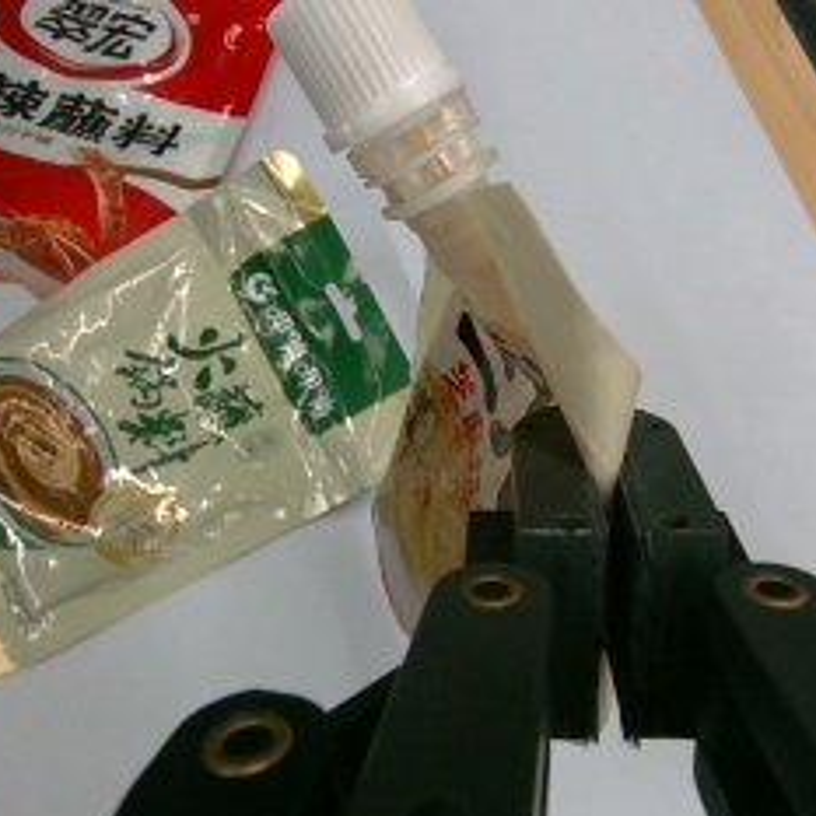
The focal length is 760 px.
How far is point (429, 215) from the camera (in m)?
0.097
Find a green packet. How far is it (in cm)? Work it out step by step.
Position in the image: (169, 418)
Opposite edges: (81, 279), (216, 565)
Span in pixels = √((216 − 81)² + (565 − 279)²) = 316 px
True span ≈ 11.8 cm
Distance from the camera = focal length × true span ÷ span in pixels = 760 × 11.8 ÷ 316 = 28.4 cm
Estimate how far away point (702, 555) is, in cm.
7.7
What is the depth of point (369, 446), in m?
0.292
